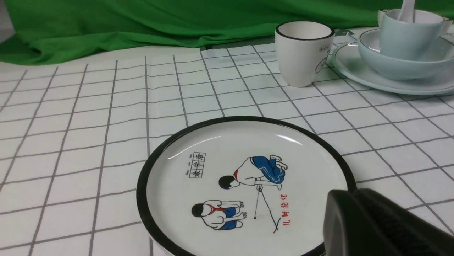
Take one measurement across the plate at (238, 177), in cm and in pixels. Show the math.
Physical size ~ 19.7 cm
Edge pixels: (137, 186), (355, 186)
Size in the image = 355 - 137 = 218 px
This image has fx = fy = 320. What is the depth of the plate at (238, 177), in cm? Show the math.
Depth = focal length * physical size / size in the image = 320 * 19.7 / 218 = 28.9 cm
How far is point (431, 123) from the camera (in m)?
0.400
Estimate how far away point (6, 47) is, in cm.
60.4
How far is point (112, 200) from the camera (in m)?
0.303
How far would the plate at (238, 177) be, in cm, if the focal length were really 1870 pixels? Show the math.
Depth = focal length * physical size / size in the image = 1870 * 19.7 / 218 = 169.0 cm
